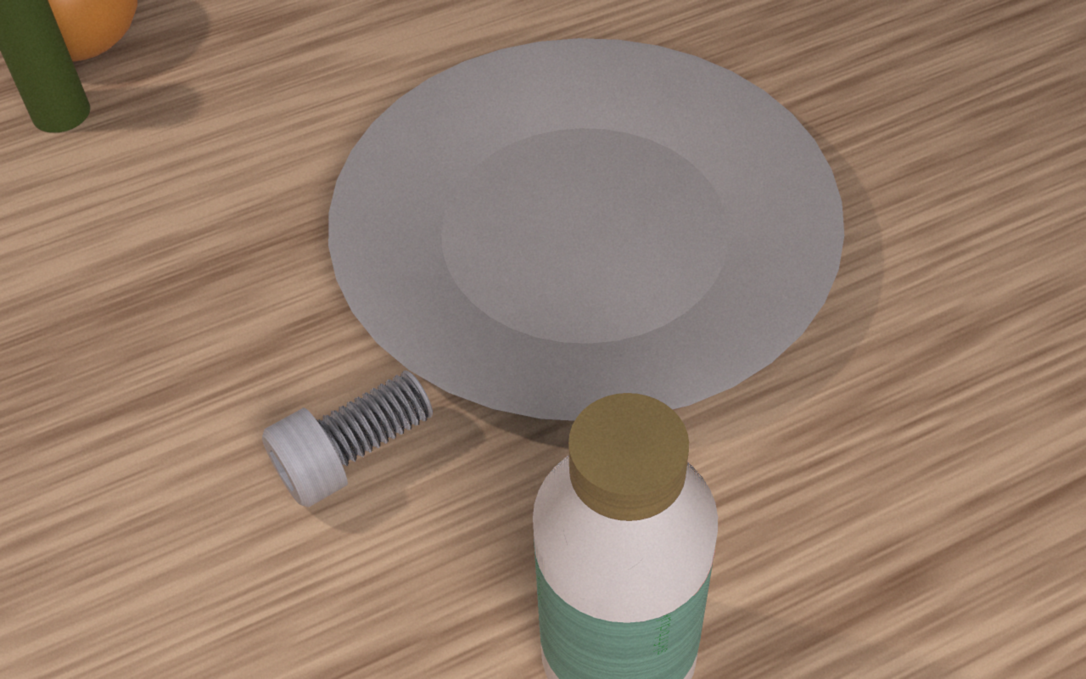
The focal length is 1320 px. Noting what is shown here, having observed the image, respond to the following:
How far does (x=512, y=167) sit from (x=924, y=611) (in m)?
0.244

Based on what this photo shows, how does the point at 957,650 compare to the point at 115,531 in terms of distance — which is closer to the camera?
the point at 957,650

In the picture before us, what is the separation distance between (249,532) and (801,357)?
0.693 feet

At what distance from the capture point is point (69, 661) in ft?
1.408

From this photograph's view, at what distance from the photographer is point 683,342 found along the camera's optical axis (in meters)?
0.489

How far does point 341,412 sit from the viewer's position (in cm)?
46.0

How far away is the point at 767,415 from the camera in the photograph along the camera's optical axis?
48.0 cm

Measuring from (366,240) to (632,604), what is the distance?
22.4 cm

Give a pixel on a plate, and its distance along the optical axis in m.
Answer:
[585,227], 0.532 m

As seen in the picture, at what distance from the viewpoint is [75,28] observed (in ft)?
1.878

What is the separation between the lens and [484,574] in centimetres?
44.4

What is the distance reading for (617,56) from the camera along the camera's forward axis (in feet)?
1.895

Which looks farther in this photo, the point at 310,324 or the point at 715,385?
the point at 310,324

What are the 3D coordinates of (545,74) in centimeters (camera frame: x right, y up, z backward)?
(0.1, 11.6, -57.5)

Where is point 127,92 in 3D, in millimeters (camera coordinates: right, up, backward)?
(-187, 111, -594)

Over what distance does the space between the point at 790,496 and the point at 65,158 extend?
339 mm

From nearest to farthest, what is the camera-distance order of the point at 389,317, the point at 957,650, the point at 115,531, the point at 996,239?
the point at 957,650 → the point at 115,531 → the point at 389,317 → the point at 996,239

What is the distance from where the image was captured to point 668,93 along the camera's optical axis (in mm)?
567
